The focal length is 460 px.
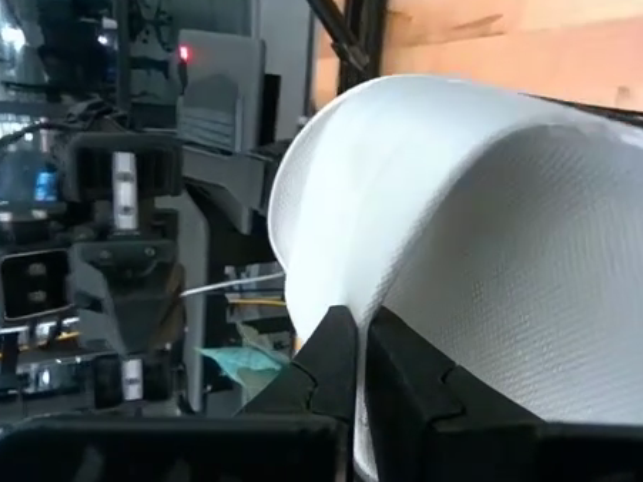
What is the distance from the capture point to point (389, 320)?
0.093 meters

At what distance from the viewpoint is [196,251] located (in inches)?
37.92

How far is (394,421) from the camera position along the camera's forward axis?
0.256 ft

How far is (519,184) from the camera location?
0.147 meters

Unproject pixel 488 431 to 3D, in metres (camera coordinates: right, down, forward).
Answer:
(0.017, 0.019, 0.046)

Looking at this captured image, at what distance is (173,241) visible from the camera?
0.940 feet

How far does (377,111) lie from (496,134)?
1.95 inches

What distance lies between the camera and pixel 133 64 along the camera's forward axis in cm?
342.6

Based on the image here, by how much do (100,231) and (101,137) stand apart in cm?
5.8

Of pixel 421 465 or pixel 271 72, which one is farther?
pixel 271 72

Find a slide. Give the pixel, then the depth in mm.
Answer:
(498,255), 156 mm

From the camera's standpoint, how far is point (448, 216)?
0.152 meters

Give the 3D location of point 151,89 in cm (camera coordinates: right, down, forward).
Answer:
(-129.5, -115.8, 350.2)

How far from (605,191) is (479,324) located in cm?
5.7

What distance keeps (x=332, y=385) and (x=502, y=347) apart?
10.6cm

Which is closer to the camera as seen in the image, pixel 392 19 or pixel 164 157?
pixel 164 157

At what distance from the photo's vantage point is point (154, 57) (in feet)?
11.434

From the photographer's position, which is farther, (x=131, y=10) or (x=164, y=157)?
(x=131, y=10)
